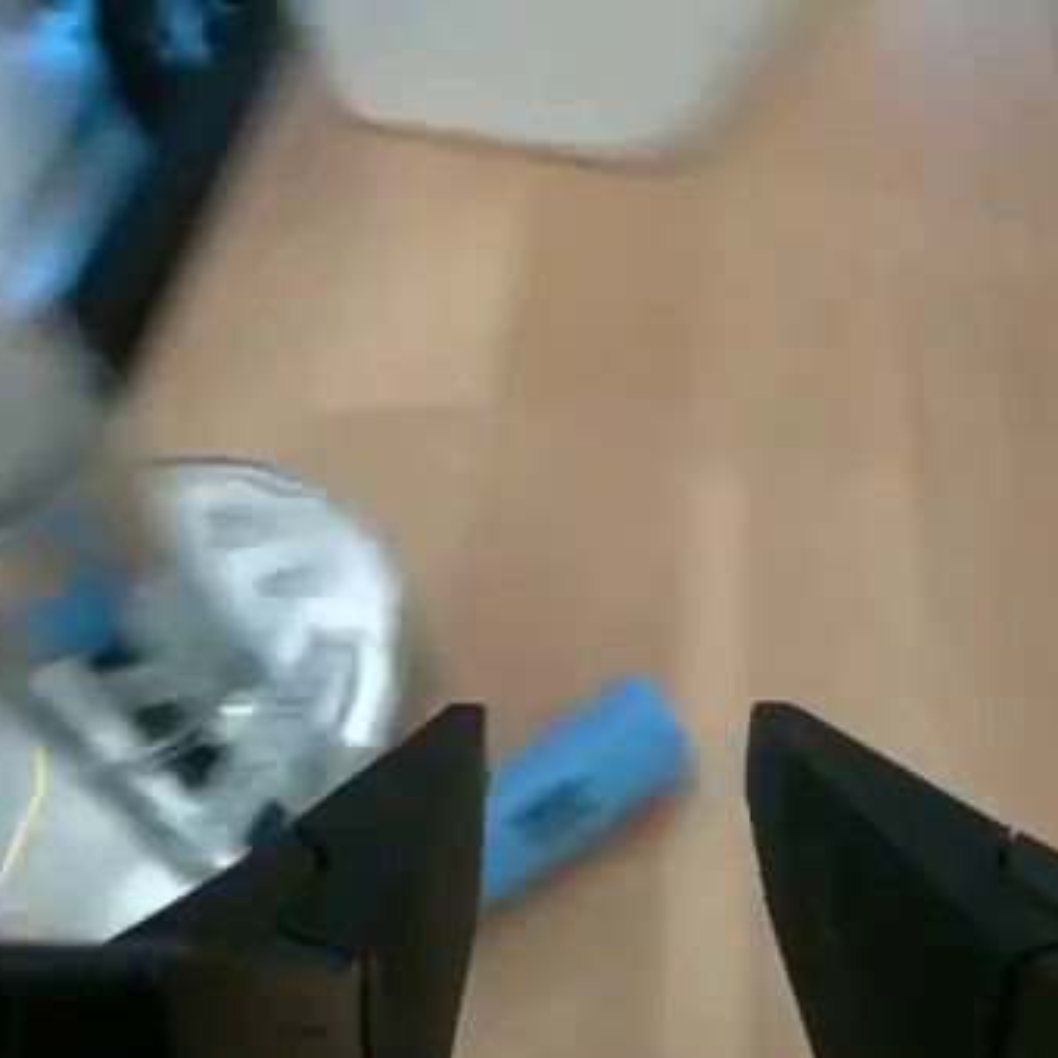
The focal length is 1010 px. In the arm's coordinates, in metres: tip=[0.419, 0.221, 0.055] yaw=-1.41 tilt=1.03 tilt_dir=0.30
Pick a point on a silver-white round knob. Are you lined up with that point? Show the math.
Silver-white round knob: pixel (138, 732)
Spot straight below the gripper: (692, 928)
Error right in the image ≈ -0.083 m
Error up in the image ≈ 0.028 m
Image right, in the arm's axes = (cos(yaw), sin(yaw)) = (cos(-1.41), sin(-1.41)) = (0.160, -0.987)
Image up, in the arm's axes = (-sin(yaw), cos(yaw)) = (0.987, 0.160)
Move = error right × image right + error up × image up = -0.083 × (0.160, -0.987) + 0.028 × (0.987, 0.160) = (0.014, 0.086) m
New position = tip + move = (0.419, 0.221) + (0.014, 0.086) = (0.433, 0.307) m
Distance to move = √(0.014² + 0.086²) = 0.087 m
Lined up (within 0.02 m)? 0.087 ≥ 0.02, so no
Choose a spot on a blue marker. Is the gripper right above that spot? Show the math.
Blue marker: pixel (577, 791)
Spot straight below the gripper: (692, 928)
Error right in the image ≈ -0.015 m
Error up in the image ≈ 0.020 m
Image right, in the arm's axes = (cos(yaw), sin(yaw)) = (cos(-1.41), sin(-1.41)) = (0.160, -0.987)
Image up, in the arm's axes = (-sin(yaw), cos(yaw)) = (0.987, 0.160)
Move = error right × image right + error up × image up = -0.015 × (0.160, -0.987) + 0.020 × (0.987, 0.160) = (0.017, 0.018) m
New position = tip + move = (0.419, 0.221) + (0.017, 0.018) = (0.436, 0.239) m
Distance to move = √(0.017² + 0.018²) = 0.025 m
Lined up (within 0.02 m)? 0.025 ≥ 0.02, so no
